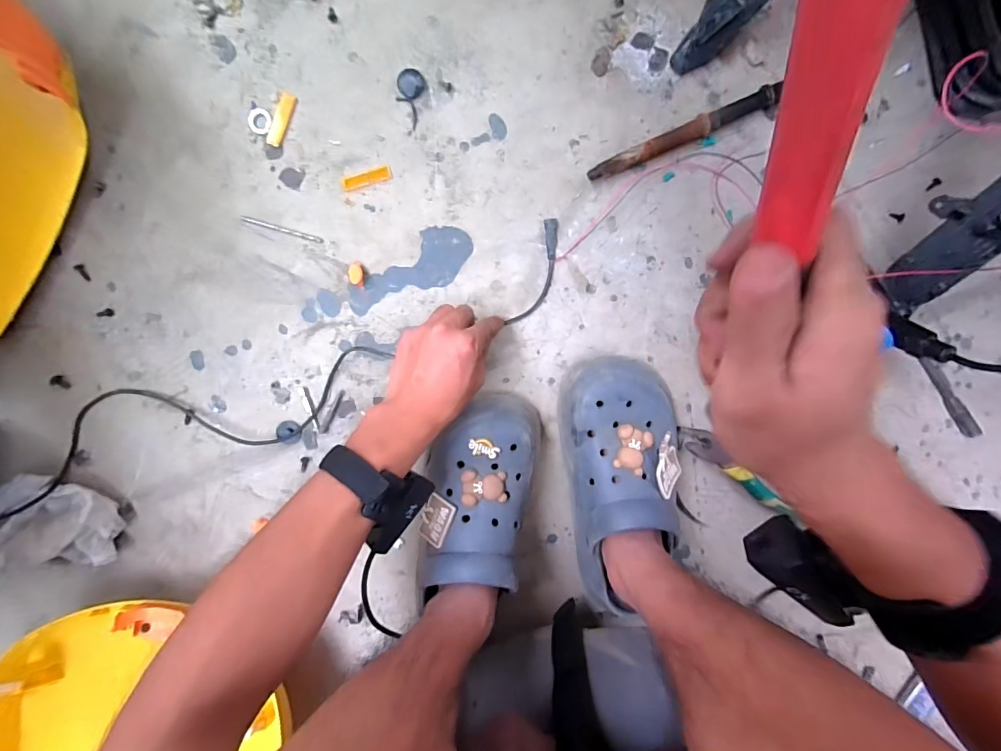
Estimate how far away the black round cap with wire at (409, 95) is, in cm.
42.3
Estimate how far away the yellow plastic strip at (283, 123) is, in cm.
42.3
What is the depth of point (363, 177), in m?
0.431
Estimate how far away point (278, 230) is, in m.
0.437
